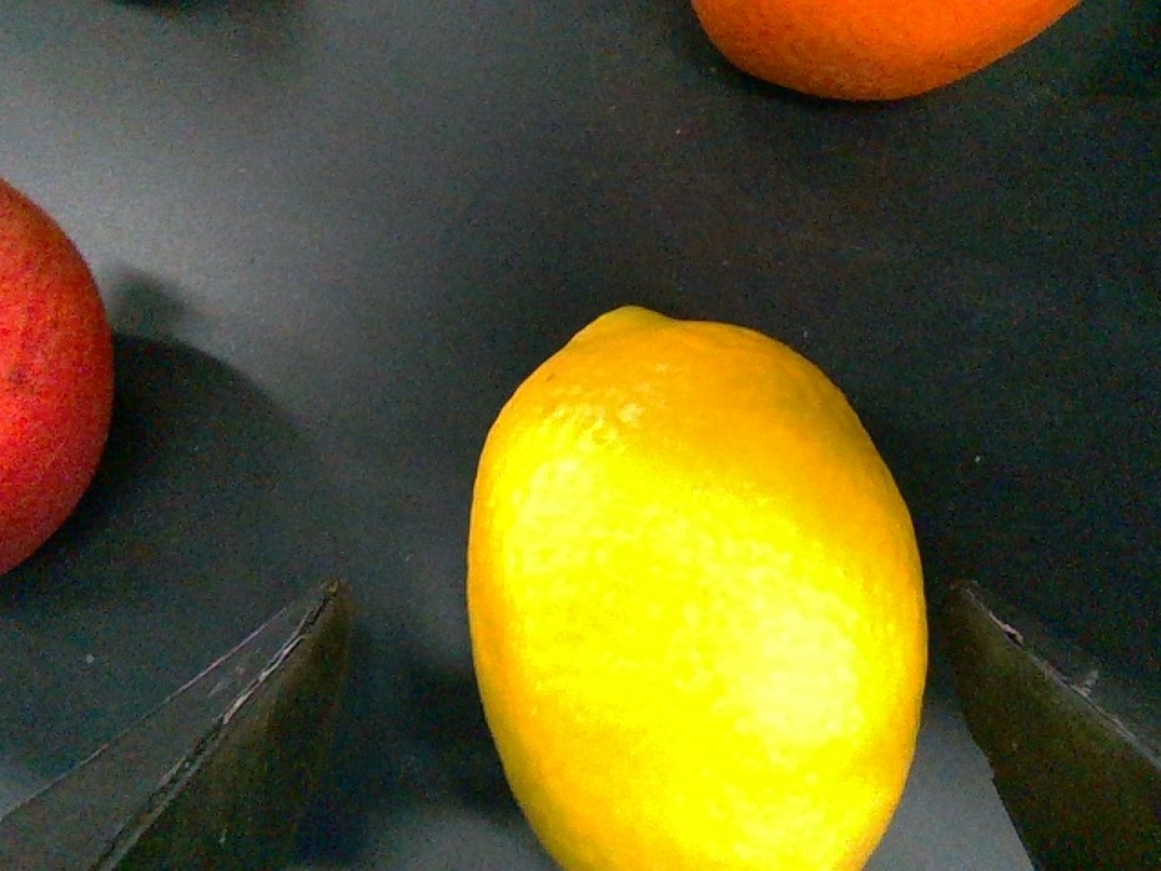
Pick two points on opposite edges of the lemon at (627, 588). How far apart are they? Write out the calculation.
Real size ≈ 5.9 cm
Opposite edges: (467, 588), (922, 588)
Apparent size = 922 − 467 = 455 px
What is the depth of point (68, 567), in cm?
13.8
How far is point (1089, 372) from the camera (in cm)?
15.6
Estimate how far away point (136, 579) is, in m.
0.14
